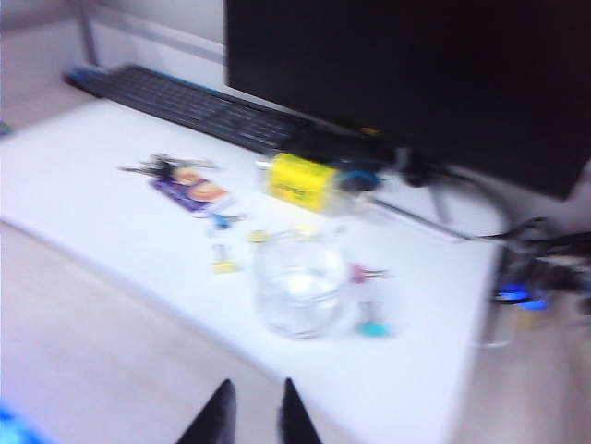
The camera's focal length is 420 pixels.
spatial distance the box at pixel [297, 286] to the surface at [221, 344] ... 11 centimeters
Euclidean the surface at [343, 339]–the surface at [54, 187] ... 44 centimeters
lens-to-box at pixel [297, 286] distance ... 49 centimeters
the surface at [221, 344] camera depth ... 48 centimeters
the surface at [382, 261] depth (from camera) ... 53 centimeters
